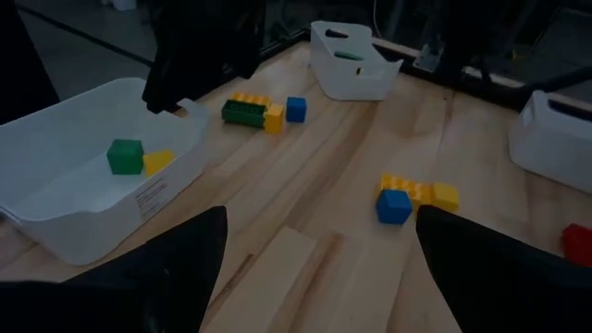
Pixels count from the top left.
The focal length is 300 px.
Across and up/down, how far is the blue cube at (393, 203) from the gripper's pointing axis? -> right by 98 millimetres, then down by 99 millimetres
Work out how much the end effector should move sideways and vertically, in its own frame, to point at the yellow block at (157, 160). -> left by 169 millimetres, then down by 50 millimetres
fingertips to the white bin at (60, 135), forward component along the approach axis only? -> 219 millimetres
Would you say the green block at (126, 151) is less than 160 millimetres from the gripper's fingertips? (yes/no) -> no
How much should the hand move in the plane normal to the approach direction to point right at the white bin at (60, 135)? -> left by 270 millimetres, then down by 20 millimetres
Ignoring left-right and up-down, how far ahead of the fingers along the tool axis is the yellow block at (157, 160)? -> 222 millimetres
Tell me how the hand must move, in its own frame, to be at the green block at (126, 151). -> left by 205 millimetres, then down by 40 millimetres, then forward by 226 millimetres
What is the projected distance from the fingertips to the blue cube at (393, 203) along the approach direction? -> 213 millimetres
